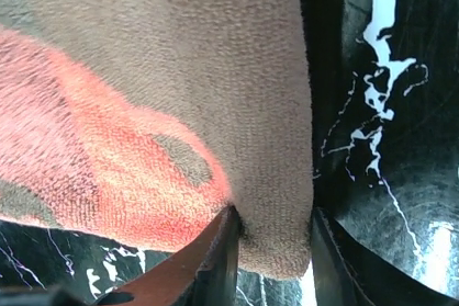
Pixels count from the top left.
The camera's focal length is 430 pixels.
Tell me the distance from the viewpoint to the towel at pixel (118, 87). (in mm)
Roughly 133 millimetres.
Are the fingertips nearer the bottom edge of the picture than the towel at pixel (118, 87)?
Yes.
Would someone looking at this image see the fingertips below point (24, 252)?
No.
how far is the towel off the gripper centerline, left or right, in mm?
I'd say 48 millimetres left.
